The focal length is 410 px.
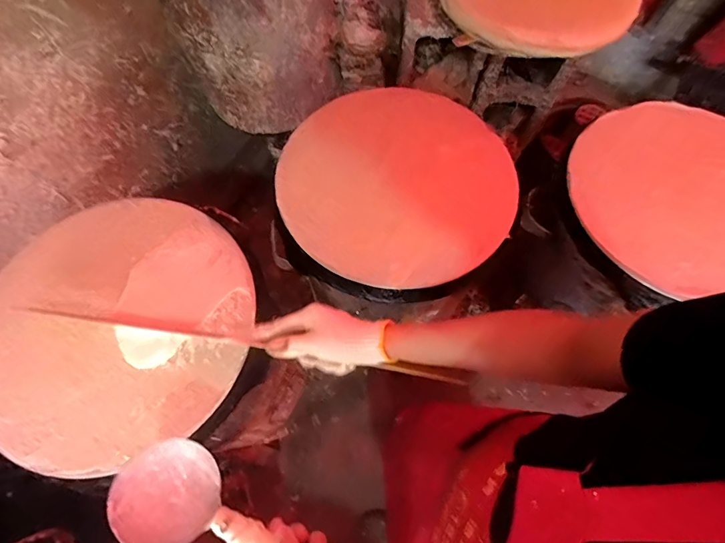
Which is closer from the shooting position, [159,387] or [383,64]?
[159,387]

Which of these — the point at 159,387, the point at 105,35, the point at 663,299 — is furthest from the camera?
the point at 105,35

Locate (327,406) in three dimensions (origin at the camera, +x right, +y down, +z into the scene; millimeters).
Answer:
(-107, 412, 1256)

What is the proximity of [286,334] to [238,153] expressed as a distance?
50.41 inches

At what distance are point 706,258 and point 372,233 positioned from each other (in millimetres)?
500

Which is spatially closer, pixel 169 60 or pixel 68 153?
pixel 68 153

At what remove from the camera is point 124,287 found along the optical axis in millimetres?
564

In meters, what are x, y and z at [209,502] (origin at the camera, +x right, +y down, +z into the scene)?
(-0.152, 0.230, 0.410)

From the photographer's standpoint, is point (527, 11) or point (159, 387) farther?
point (527, 11)

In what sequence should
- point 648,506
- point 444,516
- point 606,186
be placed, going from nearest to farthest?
point 648,506, point 444,516, point 606,186

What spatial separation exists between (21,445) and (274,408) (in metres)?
0.396

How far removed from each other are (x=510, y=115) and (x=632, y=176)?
505mm

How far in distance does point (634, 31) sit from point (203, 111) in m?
1.898

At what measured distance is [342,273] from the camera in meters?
0.586

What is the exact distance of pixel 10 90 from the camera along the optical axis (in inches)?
31.44

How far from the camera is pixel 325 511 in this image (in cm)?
120.4

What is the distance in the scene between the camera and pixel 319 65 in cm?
95.6

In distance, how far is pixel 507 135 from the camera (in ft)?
3.753

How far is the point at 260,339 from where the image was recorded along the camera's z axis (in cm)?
49.7

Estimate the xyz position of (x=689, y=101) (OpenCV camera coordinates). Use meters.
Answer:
(1.274, -0.663, 1.603)

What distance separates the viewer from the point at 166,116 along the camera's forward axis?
1148mm

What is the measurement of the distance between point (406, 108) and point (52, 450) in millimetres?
712

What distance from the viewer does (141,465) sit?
1.318 feet
